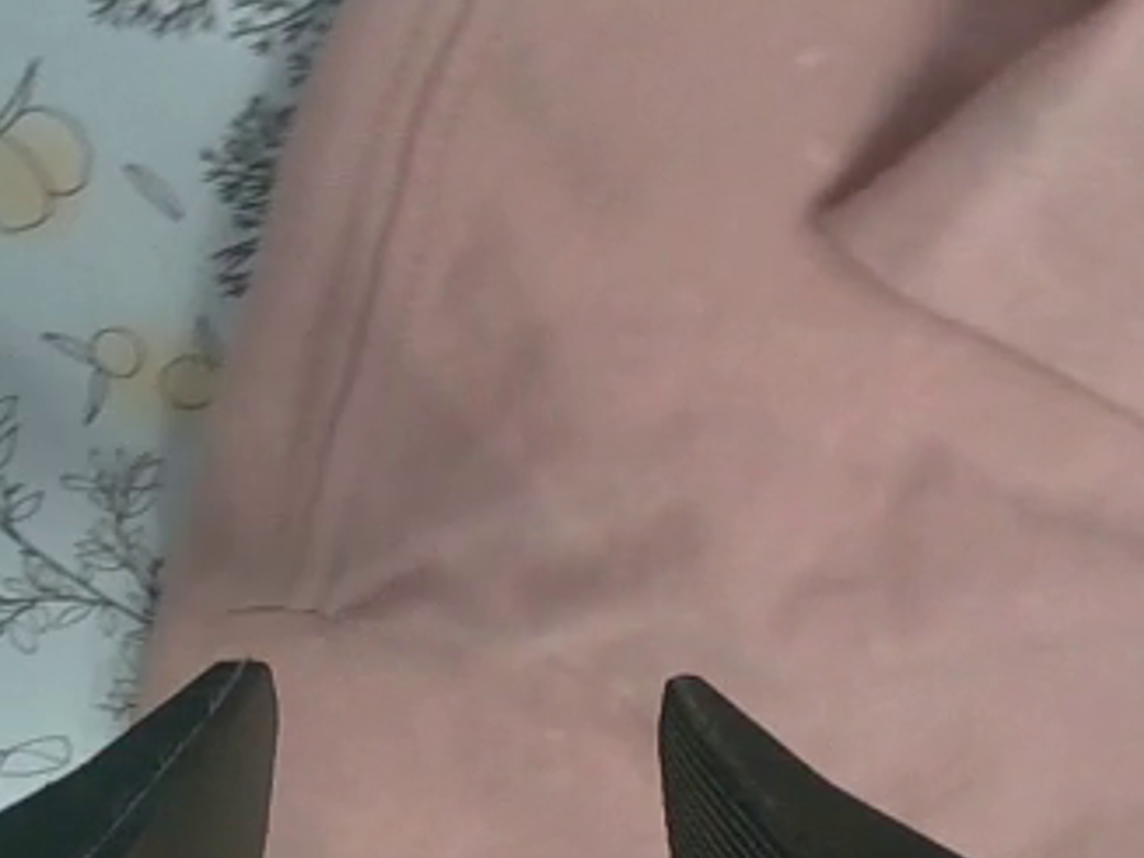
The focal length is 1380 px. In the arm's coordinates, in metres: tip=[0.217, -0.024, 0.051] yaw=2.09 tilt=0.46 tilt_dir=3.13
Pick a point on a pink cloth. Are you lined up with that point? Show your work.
Pink cloth: at (575, 429)
Spot straight below the gripper: (392, 553)
Offset right in the image ≈ 0.024 m
Offset up in the image ≈ 0.016 m
Image right, in the arm's axes = (cos(yaw), sin(yaw)) = (cos(2.09), sin(2.09)) = (-0.496, 0.868)
Image up, in the arm's axes = (-sin(yaw), cos(yaw)) = (-0.868, -0.496)
Move = offset right · image right + offset up · image up = 0.024 · (-0.496, 0.868) + 0.016 · (-0.868, -0.496) = (-0.026, 0.013) m
Goal = tip + move = (0.217, -0.024) + (-0.026, 0.013) = (0.191, -0.011) m
Length of the move = √((-0.026)² + 0.013²) = 0.029 m
Lined up (within 0.02 m)? 0.029 ≥ 0.02, so no
